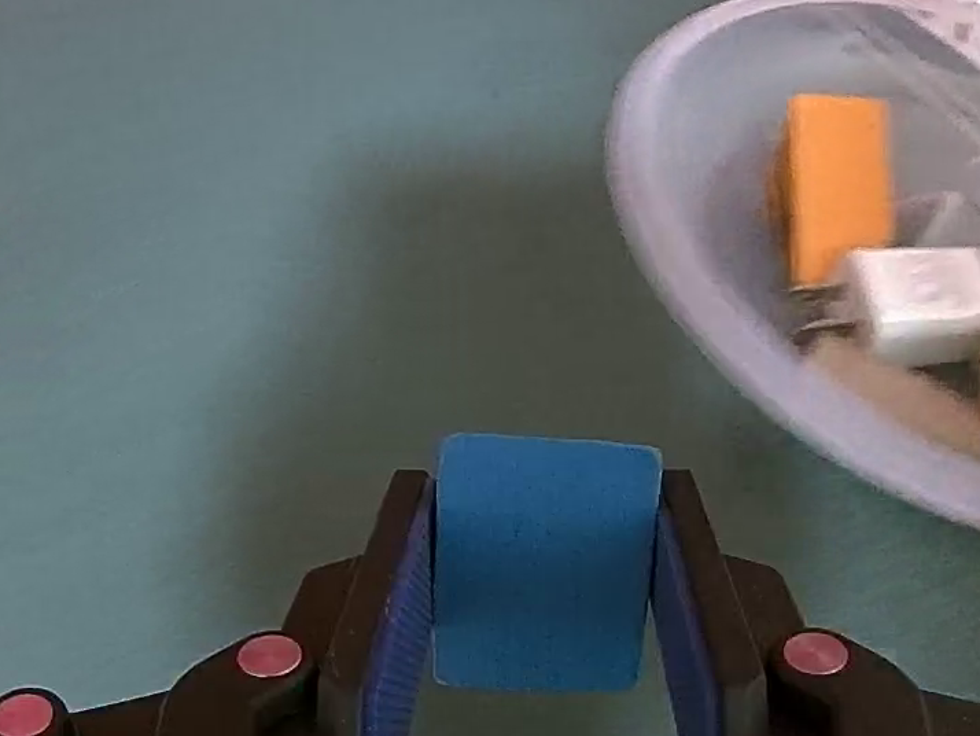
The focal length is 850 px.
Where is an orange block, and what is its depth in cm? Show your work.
Position in the image: (831, 197)
Edges: (831, 96), (831, 282)
Size in pixels = 282 − 96 = 186 px
Actual size ≈ 5.2 cm
Depth = focal length × actual size / size in pixels = 850 × 5.2 / 186 = 23.8 cm
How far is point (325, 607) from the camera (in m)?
0.089
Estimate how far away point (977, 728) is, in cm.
6.8
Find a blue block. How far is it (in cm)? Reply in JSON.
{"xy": [541, 581], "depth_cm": 10.9}
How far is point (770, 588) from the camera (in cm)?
9.4
